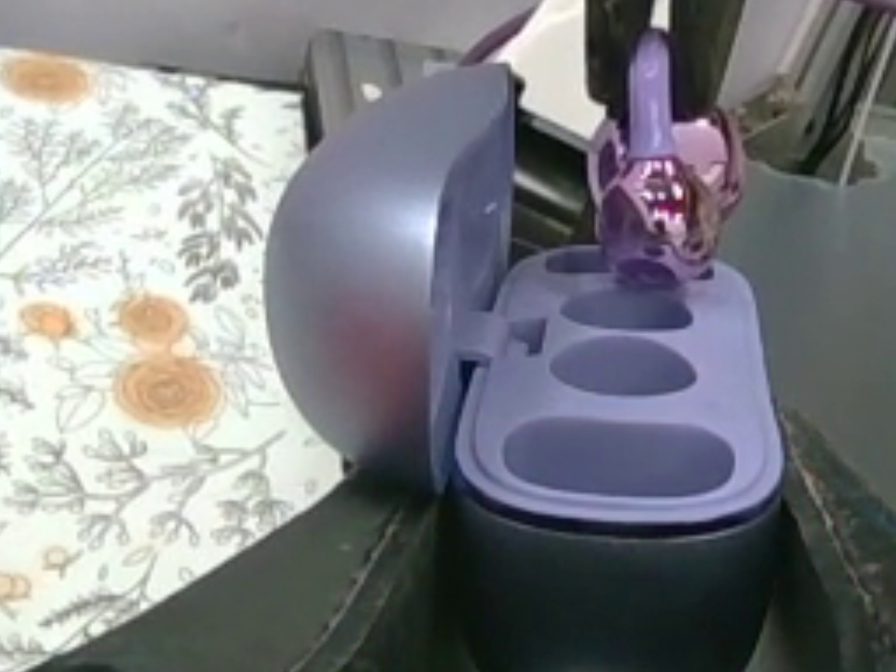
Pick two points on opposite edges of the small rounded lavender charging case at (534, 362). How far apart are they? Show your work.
Physical size: about 5.6 cm
Edge pixels: (361, 110), (744, 667)
Size in pixels = sqrt((744 - 361)^2 + (667 - 110)^2) = 676 px
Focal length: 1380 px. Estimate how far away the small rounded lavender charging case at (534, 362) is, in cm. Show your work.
Distance = focal length * physical size / size in pixels = 1380 * 5.6 / 676 = 11.4 cm
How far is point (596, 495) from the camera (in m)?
0.105
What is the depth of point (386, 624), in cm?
8.5
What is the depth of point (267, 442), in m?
0.518
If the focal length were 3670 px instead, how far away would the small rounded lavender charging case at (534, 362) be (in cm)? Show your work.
Distance = focal length * physical size / size in pixels = 3670 * 5.6 / 676 = 30.4 cm
